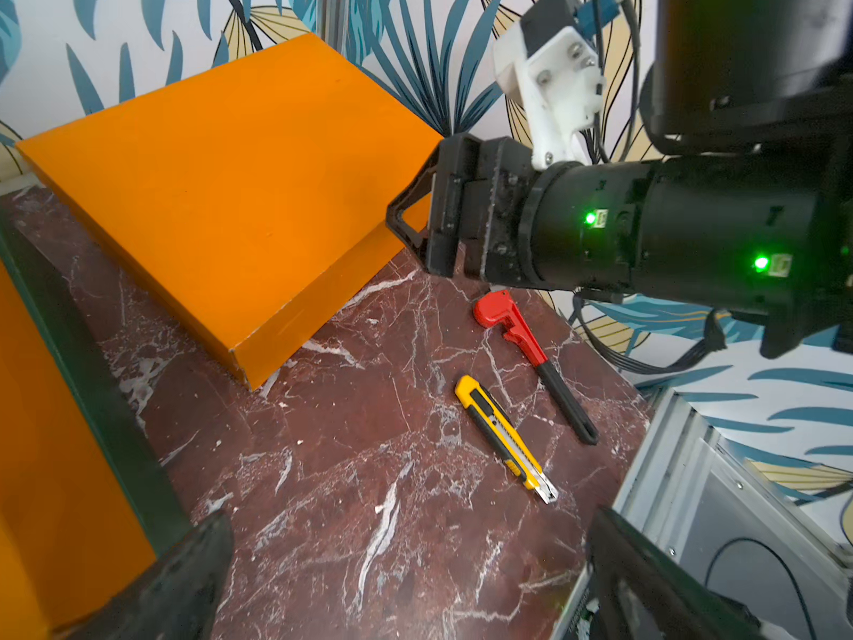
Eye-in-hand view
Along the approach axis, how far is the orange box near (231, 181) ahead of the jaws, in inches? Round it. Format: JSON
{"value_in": 11}
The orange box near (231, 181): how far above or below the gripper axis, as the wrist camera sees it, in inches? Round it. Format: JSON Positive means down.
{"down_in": -2}
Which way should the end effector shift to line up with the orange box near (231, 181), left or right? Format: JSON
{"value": "left"}
